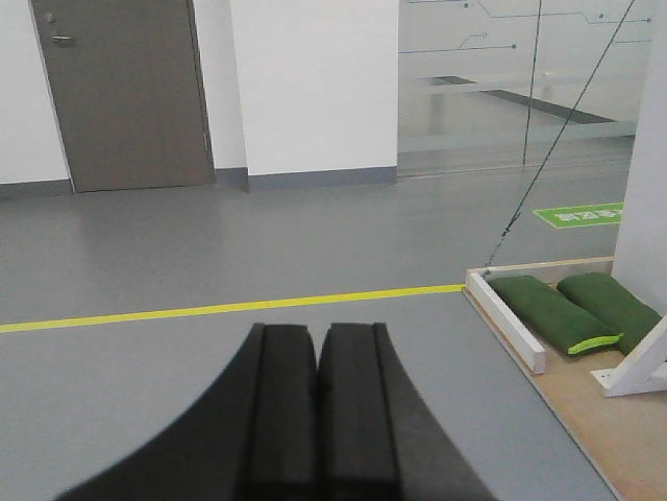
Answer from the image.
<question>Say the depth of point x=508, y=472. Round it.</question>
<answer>1.2 metres</answer>
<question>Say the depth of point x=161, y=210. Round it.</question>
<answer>3.0 metres</answer>
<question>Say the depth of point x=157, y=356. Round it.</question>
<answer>1.7 metres</answer>
